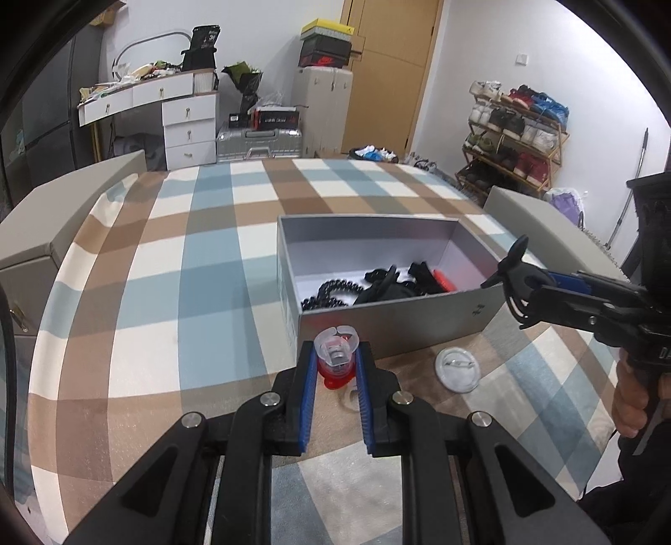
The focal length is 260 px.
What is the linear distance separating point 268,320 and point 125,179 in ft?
1.352

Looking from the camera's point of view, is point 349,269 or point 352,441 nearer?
point 352,441

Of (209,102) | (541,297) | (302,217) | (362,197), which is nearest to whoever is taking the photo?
(541,297)

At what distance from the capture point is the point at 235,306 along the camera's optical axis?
201mm

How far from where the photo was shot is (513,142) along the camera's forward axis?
1.133 metres

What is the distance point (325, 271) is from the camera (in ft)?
0.767

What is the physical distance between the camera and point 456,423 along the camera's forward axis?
0.223 ft

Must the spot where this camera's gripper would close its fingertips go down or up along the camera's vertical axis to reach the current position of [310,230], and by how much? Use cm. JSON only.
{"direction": "up", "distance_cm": 7.9}

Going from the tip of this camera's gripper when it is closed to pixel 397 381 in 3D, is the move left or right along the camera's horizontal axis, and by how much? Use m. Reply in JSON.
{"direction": "right", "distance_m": 0.023}

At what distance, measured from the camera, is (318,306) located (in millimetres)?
197

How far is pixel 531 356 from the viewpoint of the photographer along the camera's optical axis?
0.663 feet

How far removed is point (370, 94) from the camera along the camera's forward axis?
1.726 meters

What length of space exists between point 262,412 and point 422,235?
221mm

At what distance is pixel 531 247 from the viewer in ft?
1.329

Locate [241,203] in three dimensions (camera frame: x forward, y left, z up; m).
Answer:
(0.327, 0.130, 0.115)

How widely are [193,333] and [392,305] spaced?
5.79 inches

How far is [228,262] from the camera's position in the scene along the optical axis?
0.238 m

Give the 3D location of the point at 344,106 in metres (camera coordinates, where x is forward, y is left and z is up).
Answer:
(1.340, -0.052, 1.136)

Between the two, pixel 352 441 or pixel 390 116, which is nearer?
pixel 352 441

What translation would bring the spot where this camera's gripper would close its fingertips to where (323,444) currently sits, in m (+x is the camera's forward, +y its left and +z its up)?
(0.004, 0.007, -0.060)

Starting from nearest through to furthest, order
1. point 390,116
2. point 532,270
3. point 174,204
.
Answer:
point 532,270
point 174,204
point 390,116

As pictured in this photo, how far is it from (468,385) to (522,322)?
78mm

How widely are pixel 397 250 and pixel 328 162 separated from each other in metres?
0.356

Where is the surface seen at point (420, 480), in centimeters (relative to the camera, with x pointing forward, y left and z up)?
(4.6, -2.0, -4.6)

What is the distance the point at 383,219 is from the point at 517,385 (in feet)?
0.637

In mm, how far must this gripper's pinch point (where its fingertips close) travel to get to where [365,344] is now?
22

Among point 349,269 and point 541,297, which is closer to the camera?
point 541,297
